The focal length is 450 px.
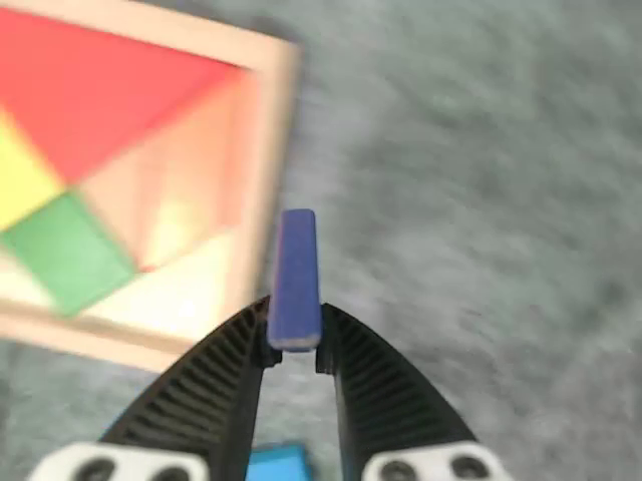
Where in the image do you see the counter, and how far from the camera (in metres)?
(451, 200), 0.150 metres

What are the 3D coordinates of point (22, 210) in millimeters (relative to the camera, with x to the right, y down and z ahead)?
(-95, -8, 149)

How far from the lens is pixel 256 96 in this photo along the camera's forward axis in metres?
0.134

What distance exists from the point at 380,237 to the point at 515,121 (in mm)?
55

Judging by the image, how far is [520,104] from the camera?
0.139 m

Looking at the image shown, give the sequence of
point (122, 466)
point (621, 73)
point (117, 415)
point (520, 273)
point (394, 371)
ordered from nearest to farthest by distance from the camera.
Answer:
point (122, 466), point (394, 371), point (621, 73), point (520, 273), point (117, 415)

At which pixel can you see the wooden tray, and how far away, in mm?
(273, 140), 138 mm

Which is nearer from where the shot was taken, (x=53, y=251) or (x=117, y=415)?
(x=53, y=251)

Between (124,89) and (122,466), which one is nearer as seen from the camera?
(122,466)

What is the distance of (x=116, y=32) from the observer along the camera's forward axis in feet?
0.427

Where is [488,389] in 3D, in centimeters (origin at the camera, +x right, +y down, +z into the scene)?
(6.5, 5.8, 17.2)

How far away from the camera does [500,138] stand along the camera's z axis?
14.3cm

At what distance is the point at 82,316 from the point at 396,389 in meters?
0.126

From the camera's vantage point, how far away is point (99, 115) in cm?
13.8

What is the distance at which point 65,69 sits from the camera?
0.440 ft

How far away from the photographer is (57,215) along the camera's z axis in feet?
0.494

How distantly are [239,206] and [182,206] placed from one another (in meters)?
0.019

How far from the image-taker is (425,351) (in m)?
0.168

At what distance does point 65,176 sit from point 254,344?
0.088 metres
